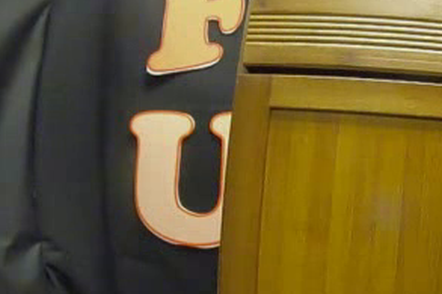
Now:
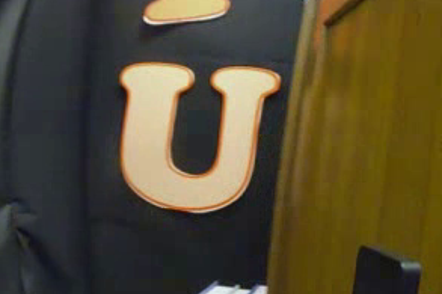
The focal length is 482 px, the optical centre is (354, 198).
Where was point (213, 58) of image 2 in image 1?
[210, 104]
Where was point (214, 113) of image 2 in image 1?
[214, 156]
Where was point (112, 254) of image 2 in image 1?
[133, 287]
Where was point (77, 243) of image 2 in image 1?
[102, 277]
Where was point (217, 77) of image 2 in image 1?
[215, 123]
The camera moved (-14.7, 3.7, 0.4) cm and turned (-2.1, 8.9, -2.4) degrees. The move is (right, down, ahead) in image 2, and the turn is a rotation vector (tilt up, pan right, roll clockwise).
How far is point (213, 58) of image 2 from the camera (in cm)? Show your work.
In image 1: (210, 104)
Lens distortion: too large to triangulate
Estimated depth ≈ 84.4 cm
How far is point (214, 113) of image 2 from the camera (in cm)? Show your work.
In image 1: (214, 156)
Lens distortion: too large to triangulate
Estimated depth ≈ 84.6 cm
